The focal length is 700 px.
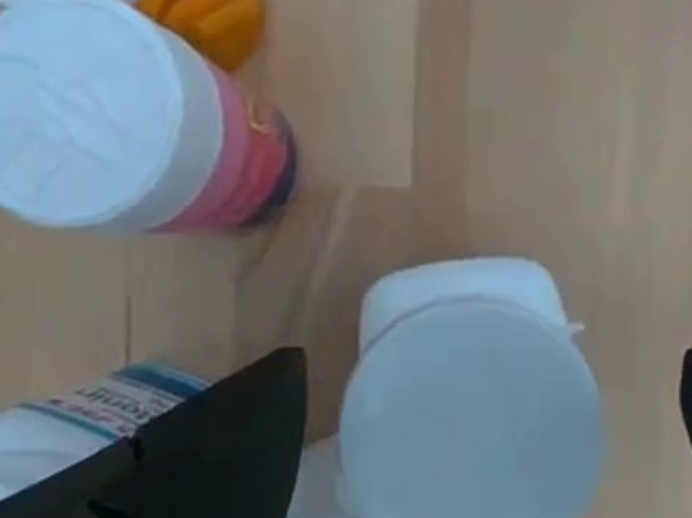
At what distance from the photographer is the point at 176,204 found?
12.4cm

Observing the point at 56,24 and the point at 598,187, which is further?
the point at 598,187

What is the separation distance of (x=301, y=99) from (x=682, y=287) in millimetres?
112

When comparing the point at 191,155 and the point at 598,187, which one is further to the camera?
the point at 598,187

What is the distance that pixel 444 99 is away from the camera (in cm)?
18.2

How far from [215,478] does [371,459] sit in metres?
0.033

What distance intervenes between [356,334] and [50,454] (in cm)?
8.2

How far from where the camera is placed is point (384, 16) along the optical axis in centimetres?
18.5

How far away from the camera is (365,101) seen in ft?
0.610

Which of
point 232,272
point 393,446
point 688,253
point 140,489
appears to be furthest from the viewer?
point 232,272

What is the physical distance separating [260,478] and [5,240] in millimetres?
147

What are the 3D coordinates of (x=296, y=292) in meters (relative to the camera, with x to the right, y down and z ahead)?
(-0.012, 0.009, 0.190)

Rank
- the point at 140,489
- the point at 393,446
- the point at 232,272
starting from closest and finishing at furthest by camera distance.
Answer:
the point at 140,489 → the point at 393,446 → the point at 232,272

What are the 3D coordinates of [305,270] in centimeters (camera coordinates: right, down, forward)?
(-1.0, 0.3, 19.0)

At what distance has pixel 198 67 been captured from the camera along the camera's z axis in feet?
0.404

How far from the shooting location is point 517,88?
179mm

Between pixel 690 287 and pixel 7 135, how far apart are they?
155 millimetres

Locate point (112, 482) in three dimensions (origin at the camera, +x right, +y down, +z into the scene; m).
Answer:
(-0.021, 0.021, 0.067)

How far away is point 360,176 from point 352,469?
99 mm

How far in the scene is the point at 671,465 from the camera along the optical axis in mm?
173

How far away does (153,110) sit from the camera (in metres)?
0.114

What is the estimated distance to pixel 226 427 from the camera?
7.9cm

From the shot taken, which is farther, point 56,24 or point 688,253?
point 688,253
